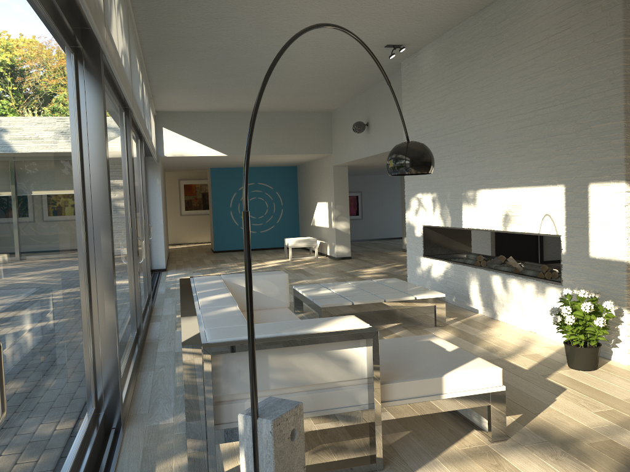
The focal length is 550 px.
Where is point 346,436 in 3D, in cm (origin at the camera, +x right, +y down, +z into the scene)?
(16, 108, 284)

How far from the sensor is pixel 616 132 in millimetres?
3794

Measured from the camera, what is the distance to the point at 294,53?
669cm

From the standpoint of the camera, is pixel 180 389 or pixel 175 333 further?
pixel 175 333

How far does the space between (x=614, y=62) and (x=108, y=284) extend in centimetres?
362

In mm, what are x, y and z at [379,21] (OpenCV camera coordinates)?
(665, -2130, 5587)

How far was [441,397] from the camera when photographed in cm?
262

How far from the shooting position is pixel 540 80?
180 inches

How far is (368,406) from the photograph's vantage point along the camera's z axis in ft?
8.29

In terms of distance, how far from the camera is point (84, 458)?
2.48 meters

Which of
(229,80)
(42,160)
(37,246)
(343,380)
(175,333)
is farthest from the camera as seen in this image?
(229,80)

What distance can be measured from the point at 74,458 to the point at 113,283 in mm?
944

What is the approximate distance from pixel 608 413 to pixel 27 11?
3.38 m

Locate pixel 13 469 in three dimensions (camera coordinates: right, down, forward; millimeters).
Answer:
(-864, 691, 1564)

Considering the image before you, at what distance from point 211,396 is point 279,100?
26.3 feet

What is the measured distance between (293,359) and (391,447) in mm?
739

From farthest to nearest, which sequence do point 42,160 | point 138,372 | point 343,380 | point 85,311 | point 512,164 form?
point 512,164 > point 138,372 > point 85,311 > point 343,380 > point 42,160

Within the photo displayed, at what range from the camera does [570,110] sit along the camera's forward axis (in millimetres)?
4232

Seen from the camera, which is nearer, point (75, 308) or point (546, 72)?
point (75, 308)

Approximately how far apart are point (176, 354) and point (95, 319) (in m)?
1.64

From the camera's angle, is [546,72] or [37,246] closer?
[37,246]

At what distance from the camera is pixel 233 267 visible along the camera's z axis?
1070cm

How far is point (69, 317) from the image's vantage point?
2.43 m
